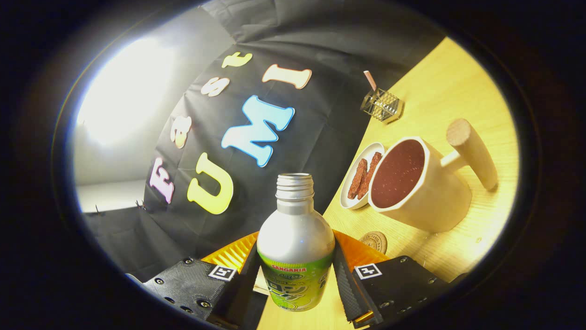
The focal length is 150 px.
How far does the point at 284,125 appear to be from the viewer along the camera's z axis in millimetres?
689

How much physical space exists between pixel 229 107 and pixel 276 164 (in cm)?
46.4

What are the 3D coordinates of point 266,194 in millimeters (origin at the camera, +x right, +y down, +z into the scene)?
(-119, 155, 675)

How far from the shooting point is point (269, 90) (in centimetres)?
71.8

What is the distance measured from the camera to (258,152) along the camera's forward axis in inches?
27.31

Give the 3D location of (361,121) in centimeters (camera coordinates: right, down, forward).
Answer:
(32.3, -24.0, 65.0)

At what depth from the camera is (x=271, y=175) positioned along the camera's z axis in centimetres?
67.9

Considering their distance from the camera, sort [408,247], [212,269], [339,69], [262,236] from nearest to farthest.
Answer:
[212,269] < [262,236] < [408,247] < [339,69]

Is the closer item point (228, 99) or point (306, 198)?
point (306, 198)

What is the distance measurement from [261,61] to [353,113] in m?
0.692

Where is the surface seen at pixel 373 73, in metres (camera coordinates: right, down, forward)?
(0.418, -0.565, 0.581)

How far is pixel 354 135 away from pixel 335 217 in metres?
0.432

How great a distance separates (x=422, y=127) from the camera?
0.740 ft

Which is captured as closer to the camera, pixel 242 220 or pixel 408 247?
pixel 408 247

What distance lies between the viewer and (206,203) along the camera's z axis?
70.8 cm

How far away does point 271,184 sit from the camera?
26.63 inches

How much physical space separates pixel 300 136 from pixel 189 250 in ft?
3.620

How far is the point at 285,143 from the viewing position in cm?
68.2

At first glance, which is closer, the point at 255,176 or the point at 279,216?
the point at 279,216

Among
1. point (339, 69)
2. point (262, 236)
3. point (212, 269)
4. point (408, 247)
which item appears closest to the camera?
point (212, 269)

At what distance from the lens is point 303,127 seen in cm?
67.8

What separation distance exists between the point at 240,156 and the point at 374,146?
0.574 metres

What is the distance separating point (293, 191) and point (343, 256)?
65 millimetres
